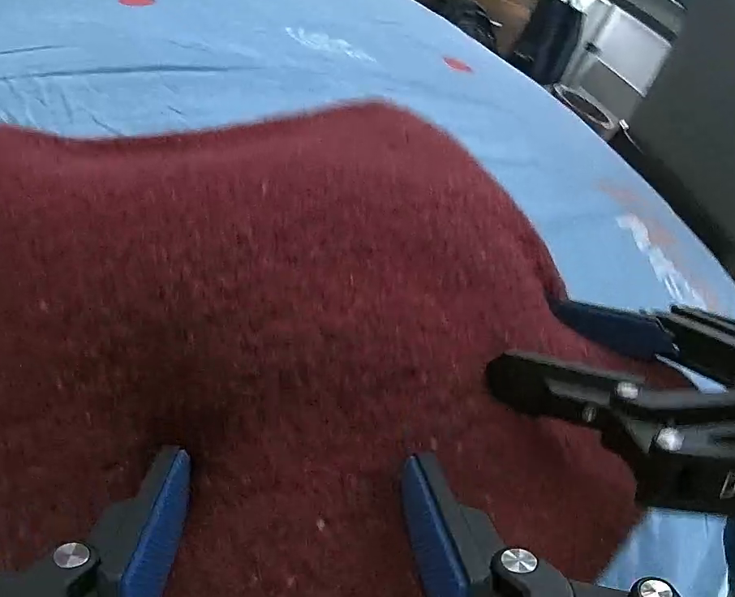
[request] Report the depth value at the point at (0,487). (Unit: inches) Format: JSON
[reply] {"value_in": 3.6}
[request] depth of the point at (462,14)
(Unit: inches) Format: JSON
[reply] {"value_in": 54.2}
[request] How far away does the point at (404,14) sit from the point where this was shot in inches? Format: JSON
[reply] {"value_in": 23.4}
